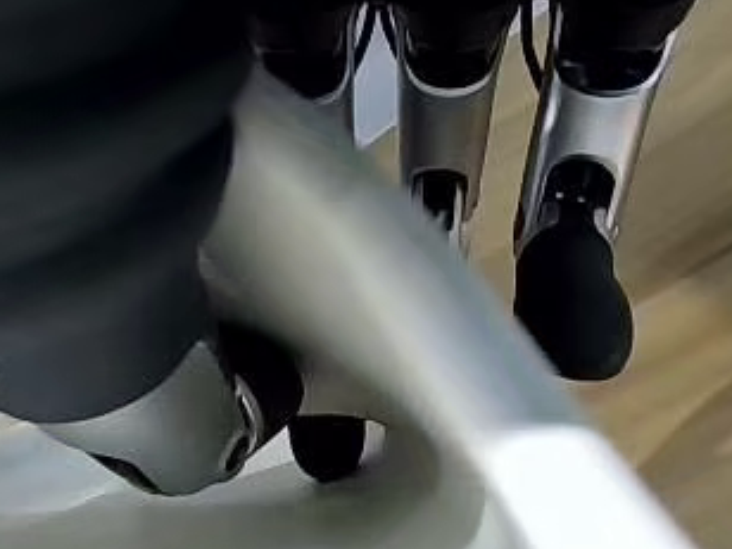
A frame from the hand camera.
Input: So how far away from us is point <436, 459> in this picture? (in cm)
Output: 9.7
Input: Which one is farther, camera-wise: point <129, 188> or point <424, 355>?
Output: point <424, 355>
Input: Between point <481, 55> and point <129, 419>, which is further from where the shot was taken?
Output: point <481, 55>
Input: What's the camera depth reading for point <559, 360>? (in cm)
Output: 11.6
